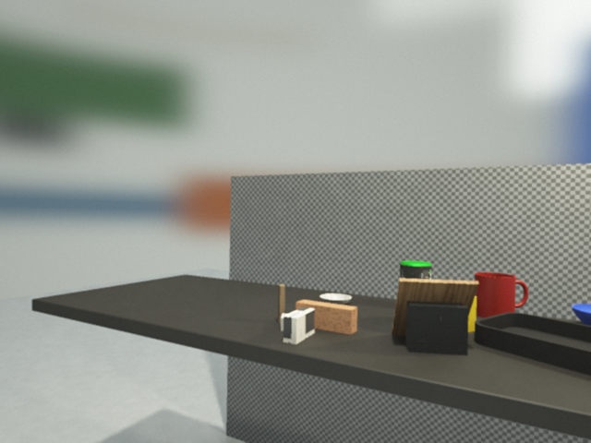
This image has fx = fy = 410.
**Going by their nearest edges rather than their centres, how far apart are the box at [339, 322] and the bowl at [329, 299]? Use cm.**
15.7

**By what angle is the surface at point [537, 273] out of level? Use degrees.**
90

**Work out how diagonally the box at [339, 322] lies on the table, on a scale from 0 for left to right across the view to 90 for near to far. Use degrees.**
30

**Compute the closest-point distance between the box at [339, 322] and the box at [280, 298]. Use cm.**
2.6

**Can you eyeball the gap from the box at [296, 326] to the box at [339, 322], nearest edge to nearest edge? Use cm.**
2.8

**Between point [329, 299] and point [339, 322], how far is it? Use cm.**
21.5

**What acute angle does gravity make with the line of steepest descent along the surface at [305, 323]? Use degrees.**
0

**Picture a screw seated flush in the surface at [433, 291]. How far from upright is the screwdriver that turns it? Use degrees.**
52

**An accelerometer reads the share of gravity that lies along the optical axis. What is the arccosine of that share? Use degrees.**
89

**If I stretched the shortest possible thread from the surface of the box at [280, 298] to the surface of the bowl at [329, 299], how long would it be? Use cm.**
17.2

